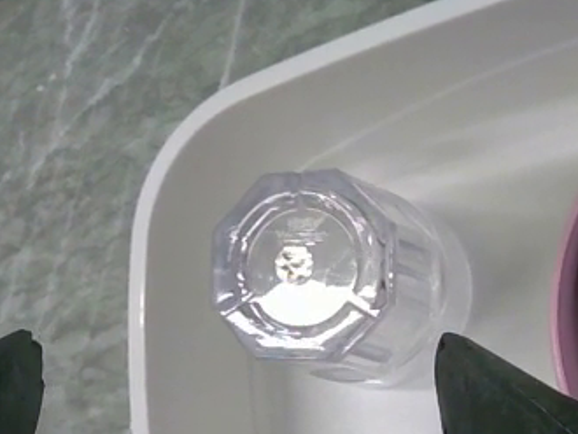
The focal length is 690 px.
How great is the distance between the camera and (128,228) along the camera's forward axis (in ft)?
1.20

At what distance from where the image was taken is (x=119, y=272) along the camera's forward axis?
0.36 metres

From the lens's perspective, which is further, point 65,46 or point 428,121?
point 65,46

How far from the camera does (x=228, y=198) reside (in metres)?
0.28

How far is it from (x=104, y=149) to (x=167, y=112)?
44mm

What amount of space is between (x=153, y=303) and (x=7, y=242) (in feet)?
0.59

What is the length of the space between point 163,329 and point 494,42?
6.24 inches

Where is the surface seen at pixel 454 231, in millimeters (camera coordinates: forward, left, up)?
(292, -69, -6)

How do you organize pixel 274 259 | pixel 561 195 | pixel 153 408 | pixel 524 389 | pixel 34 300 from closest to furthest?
pixel 524 389 → pixel 274 259 → pixel 153 408 → pixel 561 195 → pixel 34 300

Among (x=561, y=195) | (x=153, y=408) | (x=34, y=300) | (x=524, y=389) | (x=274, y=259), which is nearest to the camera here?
(x=524, y=389)

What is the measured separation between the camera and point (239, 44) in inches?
14.08

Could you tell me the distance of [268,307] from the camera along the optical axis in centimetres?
22.6

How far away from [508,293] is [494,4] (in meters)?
0.12

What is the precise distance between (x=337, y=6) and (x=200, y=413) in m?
0.20

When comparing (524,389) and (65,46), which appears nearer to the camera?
(524,389)

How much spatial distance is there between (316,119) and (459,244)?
0.262 feet

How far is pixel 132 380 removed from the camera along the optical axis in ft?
0.83

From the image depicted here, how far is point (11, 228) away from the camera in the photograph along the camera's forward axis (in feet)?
1.31

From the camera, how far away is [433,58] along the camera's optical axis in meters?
0.25

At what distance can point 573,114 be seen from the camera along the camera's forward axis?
27.6cm

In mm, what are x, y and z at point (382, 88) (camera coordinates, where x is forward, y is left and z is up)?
(260, -34, 47)

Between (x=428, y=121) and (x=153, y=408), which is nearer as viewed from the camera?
(x=153, y=408)

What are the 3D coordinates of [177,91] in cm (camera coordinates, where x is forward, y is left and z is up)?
(36.8, 5.9, 6.6)
